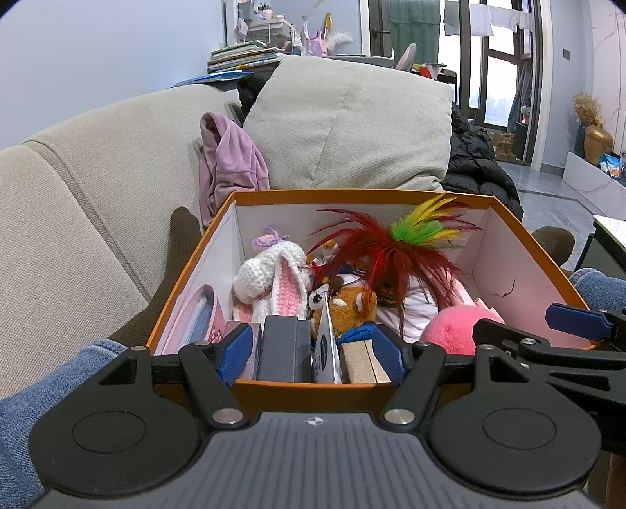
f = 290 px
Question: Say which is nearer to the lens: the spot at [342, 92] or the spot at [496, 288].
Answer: The spot at [496, 288]

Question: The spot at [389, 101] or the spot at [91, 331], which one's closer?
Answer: The spot at [91, 331]

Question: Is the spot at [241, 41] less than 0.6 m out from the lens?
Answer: No

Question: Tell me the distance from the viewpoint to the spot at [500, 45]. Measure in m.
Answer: 2.309 m

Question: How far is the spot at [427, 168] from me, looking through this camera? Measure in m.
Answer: 0.465 m

